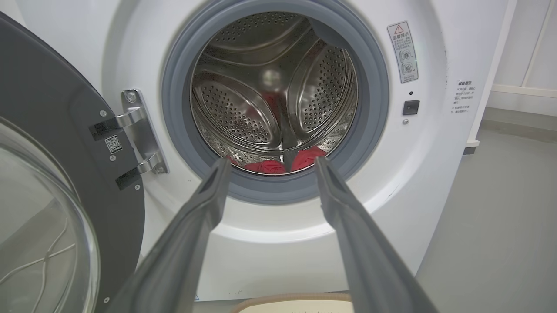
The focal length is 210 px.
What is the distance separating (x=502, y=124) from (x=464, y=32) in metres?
1.436

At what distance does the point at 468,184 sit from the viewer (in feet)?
2.798

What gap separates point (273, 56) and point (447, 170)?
0.515m

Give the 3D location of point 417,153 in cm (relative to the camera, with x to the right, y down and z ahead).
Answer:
(23.5, 0.4, 35.5)

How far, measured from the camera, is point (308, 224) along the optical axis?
0.439 meters

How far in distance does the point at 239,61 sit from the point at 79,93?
46.1cm

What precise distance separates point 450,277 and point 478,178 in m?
0.551

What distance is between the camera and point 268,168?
545 millimetres

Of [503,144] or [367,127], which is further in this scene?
[503,144]

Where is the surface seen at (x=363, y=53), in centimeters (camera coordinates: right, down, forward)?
(11.7, -13.3, 29.1)

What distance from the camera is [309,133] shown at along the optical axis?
0.759 metres

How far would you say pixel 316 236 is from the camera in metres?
0.432

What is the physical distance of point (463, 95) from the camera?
0.303 metres

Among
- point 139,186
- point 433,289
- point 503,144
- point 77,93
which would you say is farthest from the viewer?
point 503,144

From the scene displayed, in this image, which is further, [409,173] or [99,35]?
[409,173]

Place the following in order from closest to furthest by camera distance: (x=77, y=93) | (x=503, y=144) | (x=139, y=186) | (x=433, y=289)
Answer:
1. (x=77, y=93)
2. (x=139, y=186)
3. (x=433, y=289)
4. (x=503, y=144)

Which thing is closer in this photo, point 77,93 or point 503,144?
point 77,93

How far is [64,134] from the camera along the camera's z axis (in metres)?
0.226

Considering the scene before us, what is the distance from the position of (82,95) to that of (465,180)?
1.205 metres

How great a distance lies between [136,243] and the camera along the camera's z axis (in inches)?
12.38

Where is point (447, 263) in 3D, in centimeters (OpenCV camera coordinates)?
(48.0, 31.8, 58.5)

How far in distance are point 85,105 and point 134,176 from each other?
112 millimetres

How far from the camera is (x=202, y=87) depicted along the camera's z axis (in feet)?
2.204
